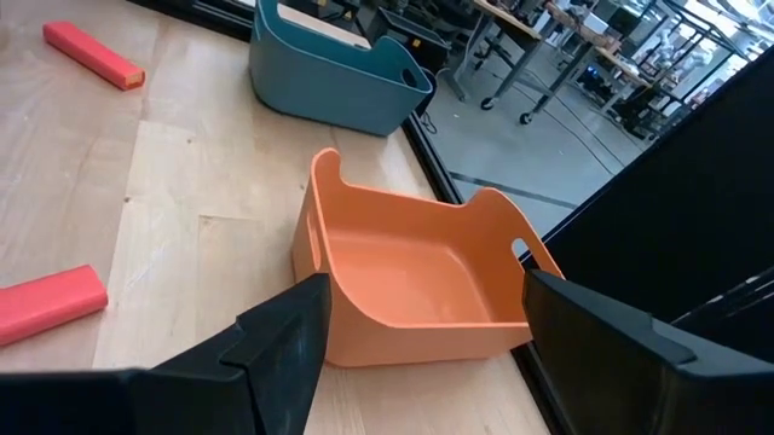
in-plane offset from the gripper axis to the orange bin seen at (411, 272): 9 millimetres to the right; 111 millimetres down
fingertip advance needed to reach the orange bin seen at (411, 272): 213 millimetres
